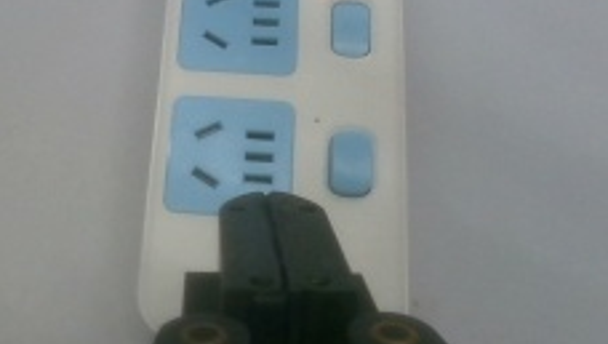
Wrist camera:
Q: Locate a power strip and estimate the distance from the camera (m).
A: (278, 81), 0.167 m
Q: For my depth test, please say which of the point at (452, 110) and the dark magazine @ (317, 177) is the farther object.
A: This photo doesn't show any dark magazine.
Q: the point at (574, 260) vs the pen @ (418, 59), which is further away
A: I can't see the pen here.
